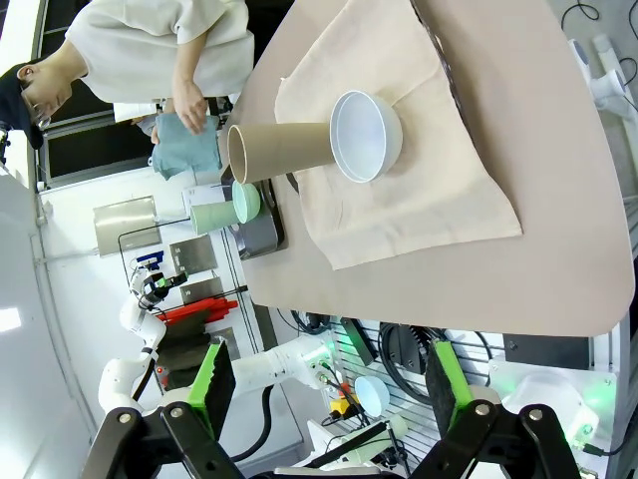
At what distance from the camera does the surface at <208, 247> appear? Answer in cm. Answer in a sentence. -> The surface at <208, 247> is at a depth of 438.8 centimetres.
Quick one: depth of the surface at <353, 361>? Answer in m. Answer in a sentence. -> Measured from the camera, the surface at <353, 361> is 1.012 metres away.
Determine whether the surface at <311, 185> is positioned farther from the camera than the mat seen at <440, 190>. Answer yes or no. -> Yes.
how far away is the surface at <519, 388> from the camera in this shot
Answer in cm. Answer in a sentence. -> The range from the camera to the surface at <519, 388> is 49.3 centimetres.
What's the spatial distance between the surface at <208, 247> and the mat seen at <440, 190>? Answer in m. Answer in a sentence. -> The surface at <208, 247> and the mat seen at <440, 190> sit about 4.287 metres from each other.
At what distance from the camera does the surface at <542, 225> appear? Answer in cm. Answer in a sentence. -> From where the picture was taken, the surface at <542, 225> is about 29.8 centimetres away.
